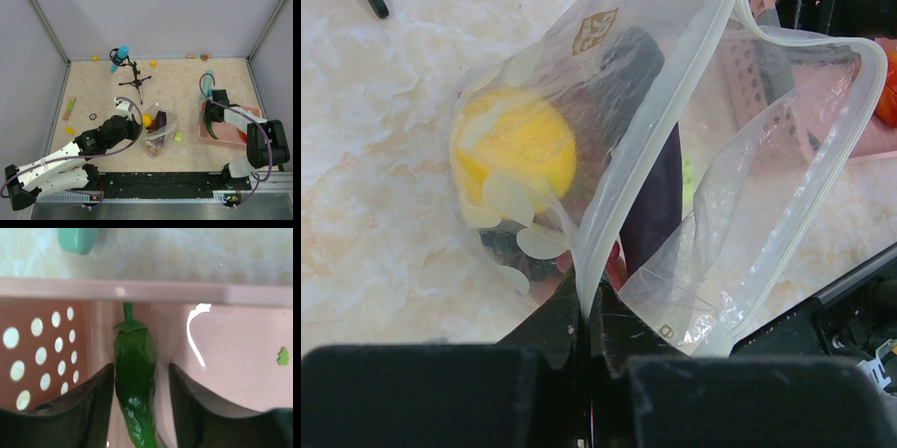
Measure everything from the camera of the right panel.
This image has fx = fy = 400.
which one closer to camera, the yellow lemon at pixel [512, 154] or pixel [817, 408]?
pixel [817, 408]
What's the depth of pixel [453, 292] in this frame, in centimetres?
30
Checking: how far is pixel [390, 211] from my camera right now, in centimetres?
29
